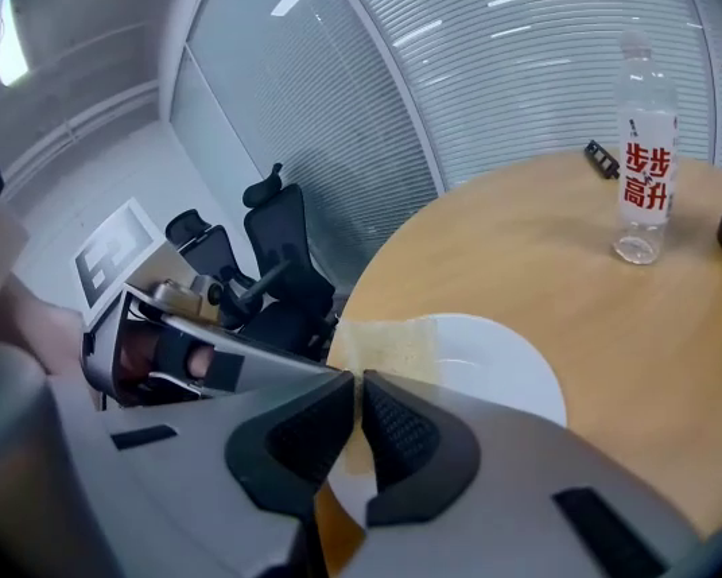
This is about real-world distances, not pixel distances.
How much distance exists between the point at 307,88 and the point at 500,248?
3.436ft

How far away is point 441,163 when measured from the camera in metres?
0.660

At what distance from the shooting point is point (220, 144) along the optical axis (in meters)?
1.238

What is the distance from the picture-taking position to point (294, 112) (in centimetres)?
78.9

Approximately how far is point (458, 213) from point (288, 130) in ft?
3.441

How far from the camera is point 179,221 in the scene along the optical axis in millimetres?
1040

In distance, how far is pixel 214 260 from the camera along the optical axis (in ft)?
4.211

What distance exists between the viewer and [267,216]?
3.453ft

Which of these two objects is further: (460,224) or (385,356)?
(460,224)

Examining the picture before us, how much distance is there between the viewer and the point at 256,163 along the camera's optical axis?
3.943 feet

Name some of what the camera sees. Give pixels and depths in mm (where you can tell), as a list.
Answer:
- pale yellow sponge (384, 342)
- clear water bottle (643, 175)
- plate (492, 361): 147 mm

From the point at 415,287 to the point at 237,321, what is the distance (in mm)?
1481

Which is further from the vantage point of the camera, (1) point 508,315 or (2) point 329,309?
(2) point 329,309

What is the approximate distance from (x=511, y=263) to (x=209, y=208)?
9.197 ft

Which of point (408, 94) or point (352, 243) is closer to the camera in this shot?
point (408, 94)

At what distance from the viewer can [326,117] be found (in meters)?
0.747

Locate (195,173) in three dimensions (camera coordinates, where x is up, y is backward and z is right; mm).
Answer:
(1320, -1775, -1944)

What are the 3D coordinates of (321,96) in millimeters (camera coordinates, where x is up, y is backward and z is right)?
(851, -675, -180)
